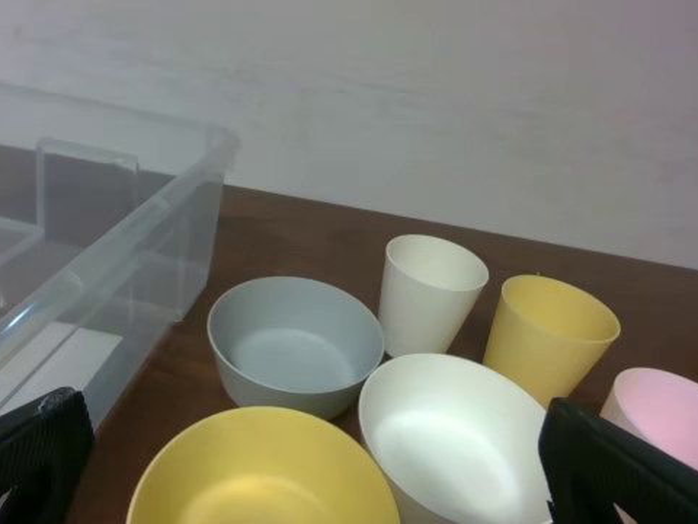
How far does the yellow bowl @ <262, 466> sit to either side of the jaws? No need to be exact.

Left by 26 mm

Give me the depth of the grey bowl @ <294, 332>. No need to be exact.

380 mm

distance left right from fingers to the white bowl @ <450, 417>? No need to be exact.

Right by 95 mm

The yellow bowl @ <262, 466>: still ahead of the fingertips after they advance 200 mm in the direction they face? Write 1 for yes and 0 for no.

0

What is the distance that the fingertips are from the yellow cup @ <537, 354>? No need to be exact.

257 mm

What is the lateral distance, with direction, from the gripper tips to the grey bowl @ <294, 332>? No need to be exact.

Left by 13 mm

Up or down from the gripper's aim in the wrist cam: how far to the yellow bowl @ <262, 466>? No need to be exact.

Down by 142 mm

